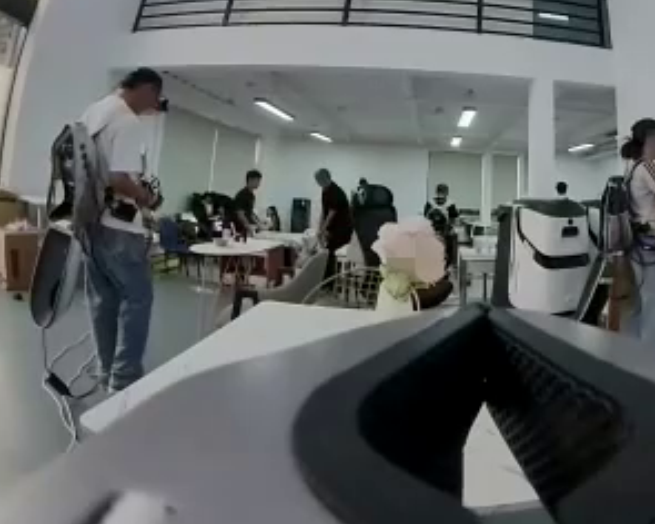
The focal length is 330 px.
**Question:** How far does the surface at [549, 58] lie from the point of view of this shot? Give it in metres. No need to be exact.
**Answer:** 2.4 meters.

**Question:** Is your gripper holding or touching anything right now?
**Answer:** Nothing that I can see.

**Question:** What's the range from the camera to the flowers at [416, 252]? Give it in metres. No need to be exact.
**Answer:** 0.5 meters.

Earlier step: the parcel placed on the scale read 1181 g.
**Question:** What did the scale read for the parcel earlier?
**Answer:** 1181 g

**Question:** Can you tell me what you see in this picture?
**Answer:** I see a bright indoor room with white tables, chairs and several people, some wearing backpack-like gear, with part of a dark gripper close up in front.

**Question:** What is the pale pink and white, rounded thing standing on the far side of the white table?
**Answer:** It looks like a bunch of flowers.

